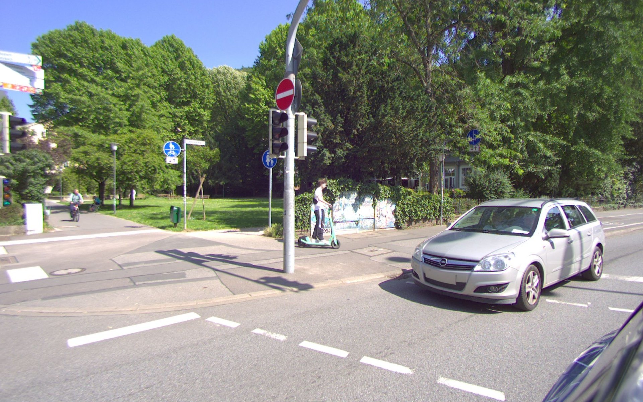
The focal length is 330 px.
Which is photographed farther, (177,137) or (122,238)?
(177,137)

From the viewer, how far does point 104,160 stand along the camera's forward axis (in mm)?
22129

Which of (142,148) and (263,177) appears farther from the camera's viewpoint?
(263,177)

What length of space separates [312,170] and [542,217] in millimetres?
8839

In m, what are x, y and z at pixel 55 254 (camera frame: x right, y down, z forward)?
(-6.66, 1.41, 8.45)

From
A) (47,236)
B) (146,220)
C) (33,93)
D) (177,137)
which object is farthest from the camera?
(177,137)

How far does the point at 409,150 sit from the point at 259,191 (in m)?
62.9

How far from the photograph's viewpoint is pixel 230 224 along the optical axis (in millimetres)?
14402

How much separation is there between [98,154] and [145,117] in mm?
6896

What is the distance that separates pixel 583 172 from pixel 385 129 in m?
16.0

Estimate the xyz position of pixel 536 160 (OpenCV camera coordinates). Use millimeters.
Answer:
(12913, -2050, 19629)

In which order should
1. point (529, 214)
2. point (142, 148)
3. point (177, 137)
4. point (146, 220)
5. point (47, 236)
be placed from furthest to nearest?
point (177, 137), point (142, 148), point (146, 220), point (47, 236), point (529, 214)

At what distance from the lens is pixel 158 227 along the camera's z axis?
46.0 ft

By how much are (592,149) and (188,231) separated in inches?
876

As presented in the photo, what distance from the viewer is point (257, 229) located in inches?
524

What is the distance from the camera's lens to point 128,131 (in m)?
29.5

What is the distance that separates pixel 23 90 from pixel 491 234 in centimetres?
979

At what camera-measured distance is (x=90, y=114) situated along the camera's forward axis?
26.6 meters

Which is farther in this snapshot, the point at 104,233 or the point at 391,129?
the point at 104,233

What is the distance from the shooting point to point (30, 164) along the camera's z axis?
1376 cm

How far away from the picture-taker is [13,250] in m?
8.94

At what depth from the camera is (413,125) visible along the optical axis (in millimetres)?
11027

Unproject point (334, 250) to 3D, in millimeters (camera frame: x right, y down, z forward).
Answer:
(451, 1357, 8843)
